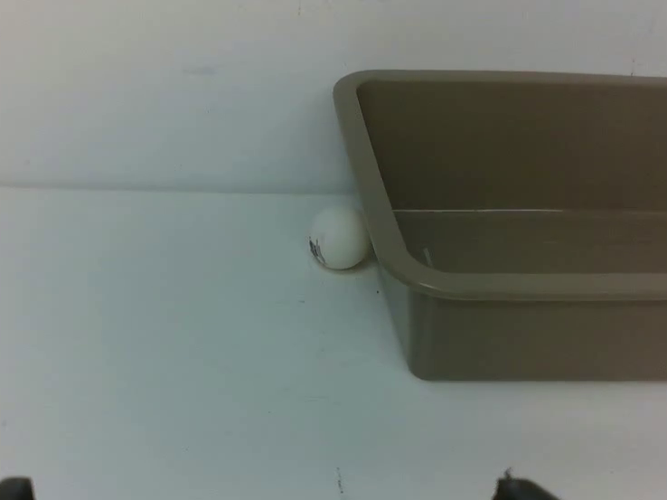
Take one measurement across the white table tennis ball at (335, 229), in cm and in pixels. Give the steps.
Real size ≈ 4.0 cm
Opposite edges: (329, 206), (346, 268)
Size in pixels = √((346 - 329)² + (268 - 206)²) = 64 px
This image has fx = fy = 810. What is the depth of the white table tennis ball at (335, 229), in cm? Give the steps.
Distance = focal length · real size / size in pixels = 810 · 4.0 / 64 = 50.6 cm
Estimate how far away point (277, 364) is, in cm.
45.7
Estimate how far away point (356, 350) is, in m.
0.47
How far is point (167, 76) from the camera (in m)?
0.53
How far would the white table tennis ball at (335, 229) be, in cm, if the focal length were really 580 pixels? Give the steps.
Distance = focal length · real size / size in pixels = 580 · 4.0 / 64 = 36.2 cm
